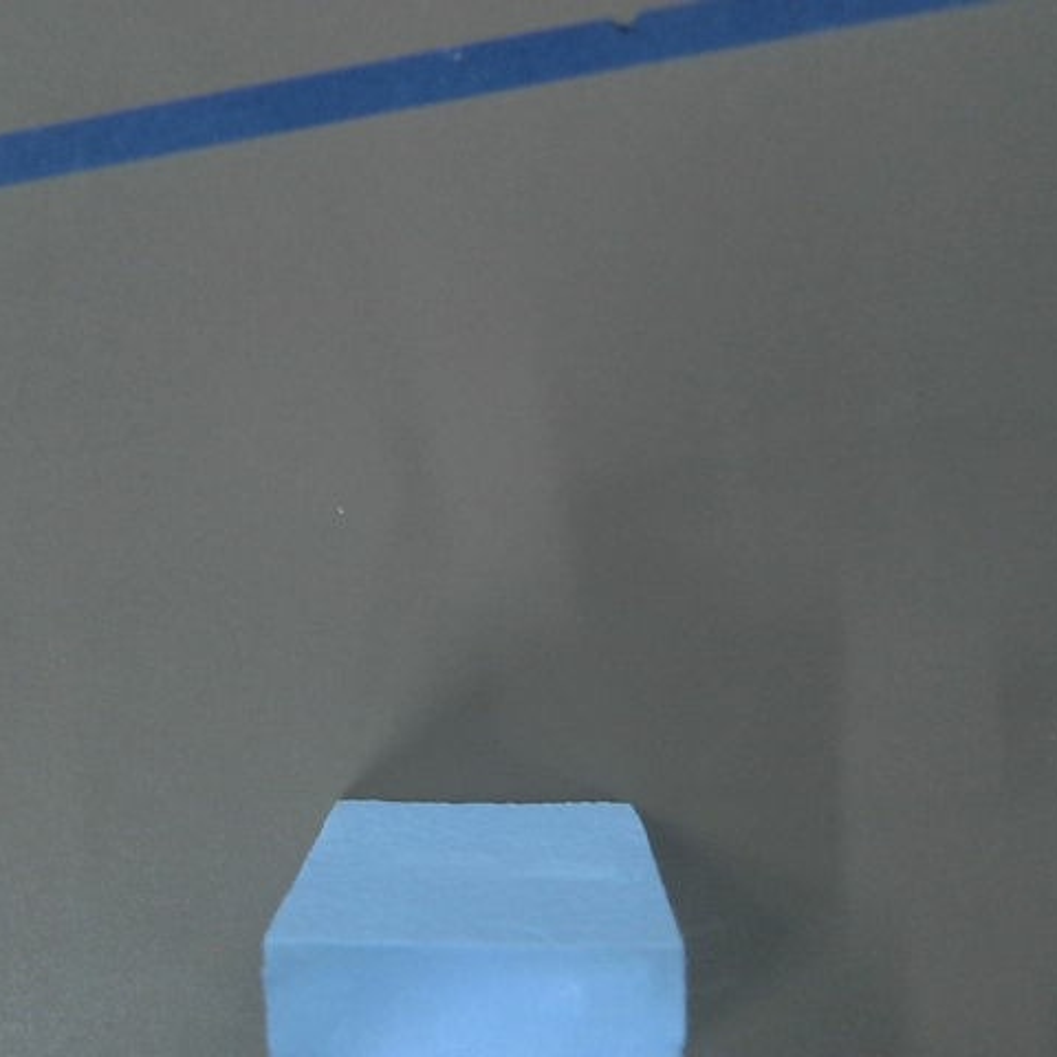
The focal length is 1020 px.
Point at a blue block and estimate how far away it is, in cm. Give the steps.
Position in the image: (443, 930)
Endpoints: (269, 929), (677, 929)
Apparent size = 677 - 269 = 408 px
Real size ~ 5.6 cm
Depth = focal length * real size / apparent size = 1020 * 5.6 / 408 = 14.0 cm
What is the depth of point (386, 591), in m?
0.198
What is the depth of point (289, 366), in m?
0.195
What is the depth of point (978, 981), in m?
0.198
